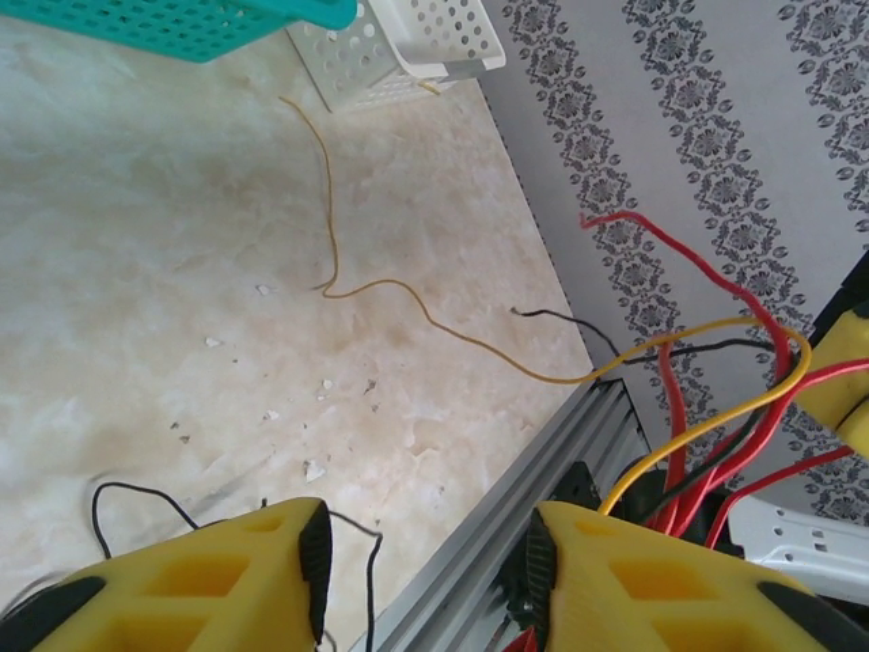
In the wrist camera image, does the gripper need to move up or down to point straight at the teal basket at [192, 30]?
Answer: Up.
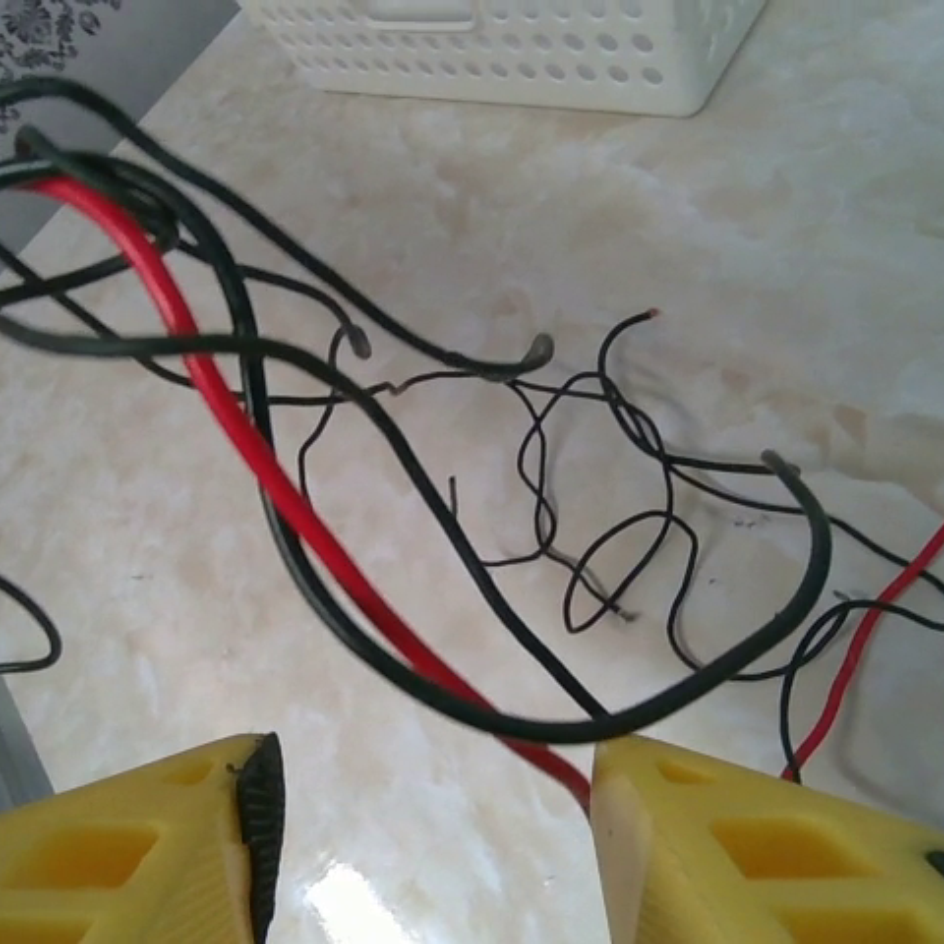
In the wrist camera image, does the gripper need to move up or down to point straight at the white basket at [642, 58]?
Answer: Up.
